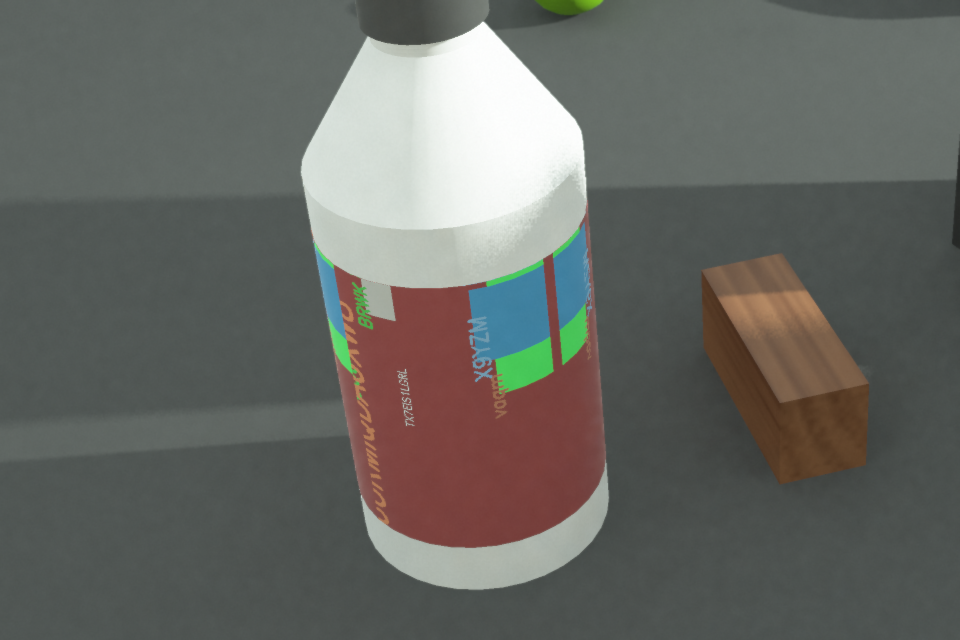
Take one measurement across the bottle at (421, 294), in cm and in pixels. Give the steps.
True span ≈ 6.5 cm
Edge pixels: (325, 302), (592, 280)
Span in pixels = √((592 - 325)² + (302 - 280)²) = 268 px
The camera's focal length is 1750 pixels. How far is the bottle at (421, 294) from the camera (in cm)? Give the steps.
Depth = focal length · true span / span in pixels = 1750 · 6.5 / 268 = 42.4 cm
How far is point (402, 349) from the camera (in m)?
0.413
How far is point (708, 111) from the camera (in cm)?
64.6
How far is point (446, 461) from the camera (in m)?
0.431
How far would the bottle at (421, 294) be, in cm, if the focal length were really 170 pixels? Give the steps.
Depth = focal length · true span / span in pixels = 170 · 6.5 / 268 = 4.1 cm
